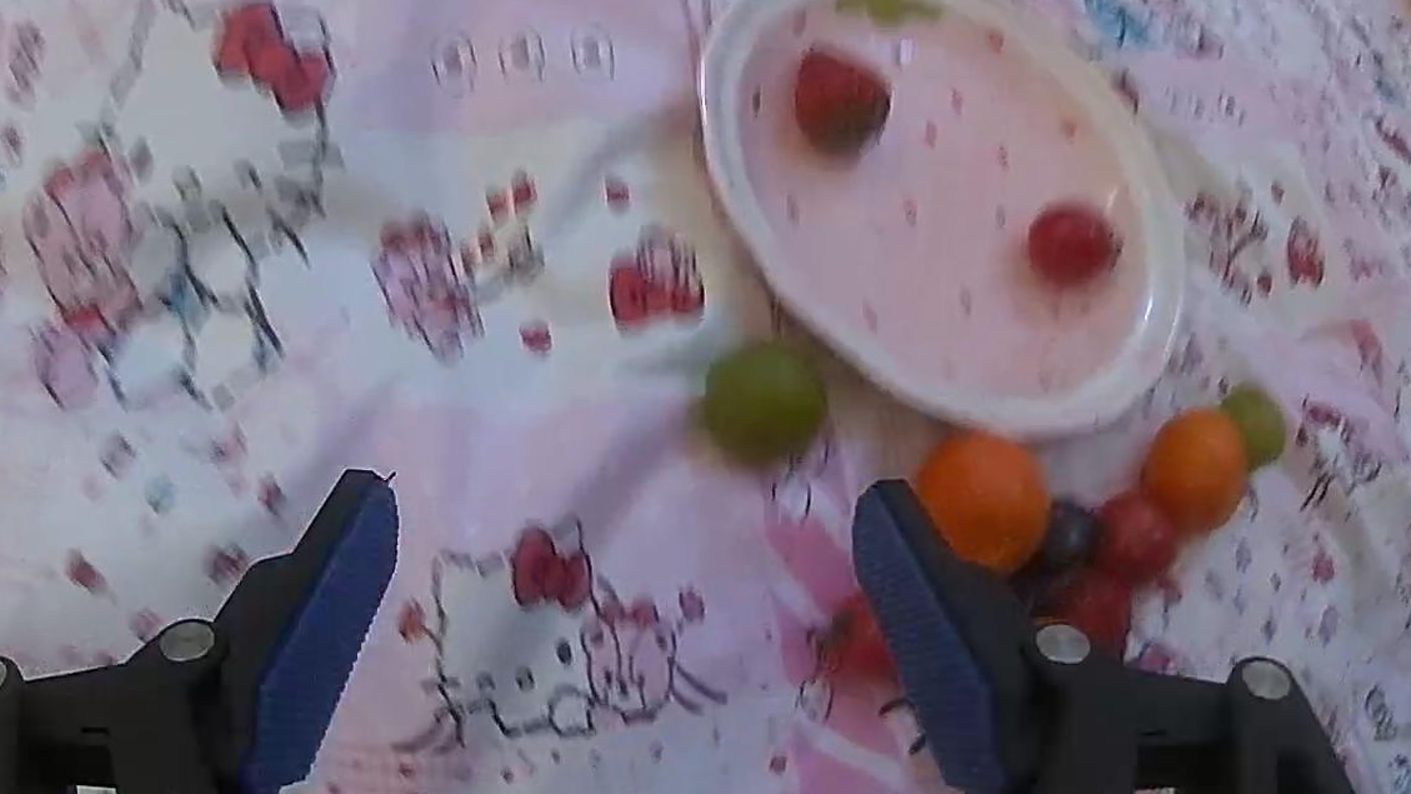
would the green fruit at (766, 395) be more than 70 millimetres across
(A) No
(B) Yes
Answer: A
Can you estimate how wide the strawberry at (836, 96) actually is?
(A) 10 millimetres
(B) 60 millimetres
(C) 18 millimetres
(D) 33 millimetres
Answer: D
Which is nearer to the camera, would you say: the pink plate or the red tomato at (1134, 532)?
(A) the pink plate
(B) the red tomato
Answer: B
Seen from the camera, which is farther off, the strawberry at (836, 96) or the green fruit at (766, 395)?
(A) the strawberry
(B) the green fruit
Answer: A
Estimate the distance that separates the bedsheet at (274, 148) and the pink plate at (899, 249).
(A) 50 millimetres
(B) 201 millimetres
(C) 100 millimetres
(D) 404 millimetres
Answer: B
